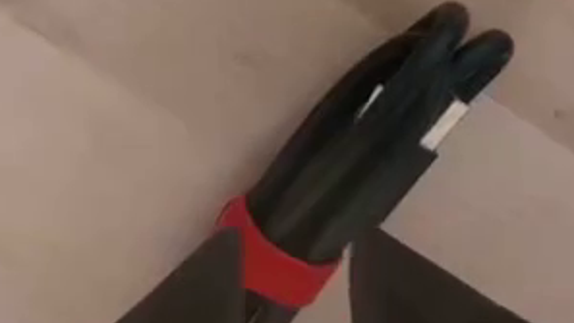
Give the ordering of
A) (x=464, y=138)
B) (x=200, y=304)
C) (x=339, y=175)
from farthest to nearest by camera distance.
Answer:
(x=464, y=138)
(x=339, y=175)
(x=200, y=304)

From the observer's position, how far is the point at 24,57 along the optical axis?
0.148 meters

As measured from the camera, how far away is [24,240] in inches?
6.66

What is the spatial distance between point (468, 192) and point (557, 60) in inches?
1.48

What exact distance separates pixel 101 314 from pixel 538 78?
13.2 cm

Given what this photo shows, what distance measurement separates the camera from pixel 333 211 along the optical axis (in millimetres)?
137

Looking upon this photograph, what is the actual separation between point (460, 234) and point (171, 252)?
77mm

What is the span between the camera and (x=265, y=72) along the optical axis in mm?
150

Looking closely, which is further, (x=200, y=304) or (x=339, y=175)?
(x=339, y=175)

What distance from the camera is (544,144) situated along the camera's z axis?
15.6 centimetres

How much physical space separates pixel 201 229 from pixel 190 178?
0.015m

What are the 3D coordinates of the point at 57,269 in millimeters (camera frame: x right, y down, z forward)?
(-65, 30, 173)

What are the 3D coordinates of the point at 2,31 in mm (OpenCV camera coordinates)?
(-69, -31, 146)

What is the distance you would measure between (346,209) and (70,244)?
3.16 inches

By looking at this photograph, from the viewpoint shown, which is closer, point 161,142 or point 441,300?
point 441,300

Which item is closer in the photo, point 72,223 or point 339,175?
point 339,175

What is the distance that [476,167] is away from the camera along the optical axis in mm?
159

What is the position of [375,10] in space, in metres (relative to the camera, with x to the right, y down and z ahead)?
(0.020, -0.034, 0.144)

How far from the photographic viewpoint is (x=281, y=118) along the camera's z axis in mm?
154

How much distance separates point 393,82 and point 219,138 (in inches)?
1.87

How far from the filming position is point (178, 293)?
76mm

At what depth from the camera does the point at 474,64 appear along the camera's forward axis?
12.9cm

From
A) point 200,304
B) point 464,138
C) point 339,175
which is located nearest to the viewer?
point 200,304
